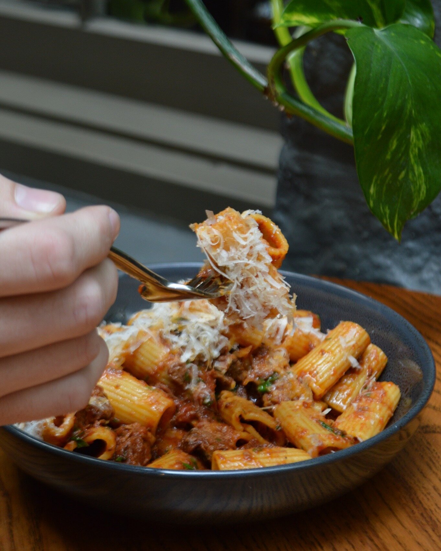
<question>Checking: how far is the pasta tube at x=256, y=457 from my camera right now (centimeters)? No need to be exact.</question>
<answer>I'd estimate 46 centimeters.</answer>
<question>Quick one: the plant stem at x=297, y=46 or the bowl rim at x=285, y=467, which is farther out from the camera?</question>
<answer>The plant stem is farther.</answer>
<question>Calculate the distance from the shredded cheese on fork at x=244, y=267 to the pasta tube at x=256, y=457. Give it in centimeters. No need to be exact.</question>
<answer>Roughly 10 centimeters.</answer>
